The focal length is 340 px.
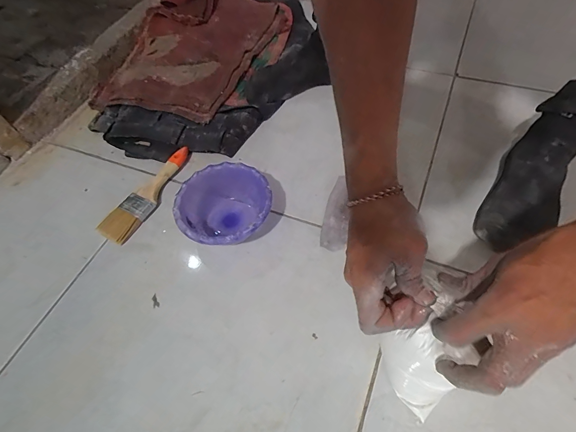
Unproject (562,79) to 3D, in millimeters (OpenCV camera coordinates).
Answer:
(992, -493, 1212)

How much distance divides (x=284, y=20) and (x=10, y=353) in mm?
791

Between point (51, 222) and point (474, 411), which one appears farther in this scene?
point (51, 222)

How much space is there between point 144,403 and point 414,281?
314mm

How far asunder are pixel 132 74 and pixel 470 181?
65.1 centimetres

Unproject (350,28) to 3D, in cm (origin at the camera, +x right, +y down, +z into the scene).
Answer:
(4.5, -13.6, 24.2)

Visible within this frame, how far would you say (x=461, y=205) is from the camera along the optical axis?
18.56 inches

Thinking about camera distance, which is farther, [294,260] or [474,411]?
[294,260]

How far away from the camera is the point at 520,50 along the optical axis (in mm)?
1269

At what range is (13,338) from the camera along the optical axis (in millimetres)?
415

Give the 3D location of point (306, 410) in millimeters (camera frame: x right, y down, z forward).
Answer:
(19, 203, 350)

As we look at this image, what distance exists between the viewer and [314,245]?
455mm

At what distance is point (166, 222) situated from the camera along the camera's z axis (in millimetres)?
506

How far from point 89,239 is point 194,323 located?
218 millimetres

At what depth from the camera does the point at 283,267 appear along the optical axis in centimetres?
44.4

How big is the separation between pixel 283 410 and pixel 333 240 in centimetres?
20.7

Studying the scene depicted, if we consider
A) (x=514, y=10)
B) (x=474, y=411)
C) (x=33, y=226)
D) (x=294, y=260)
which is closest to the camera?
(x=474, y=411)

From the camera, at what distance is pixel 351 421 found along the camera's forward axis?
1.121 feet

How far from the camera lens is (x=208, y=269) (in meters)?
0.448

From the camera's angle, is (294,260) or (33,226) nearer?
(294,260)

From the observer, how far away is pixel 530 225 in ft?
1.341

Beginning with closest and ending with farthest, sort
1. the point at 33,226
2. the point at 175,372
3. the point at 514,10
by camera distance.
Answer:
the point at 175,372
the point at 33,226
the point at 514,10

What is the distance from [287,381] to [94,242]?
0.341 meters
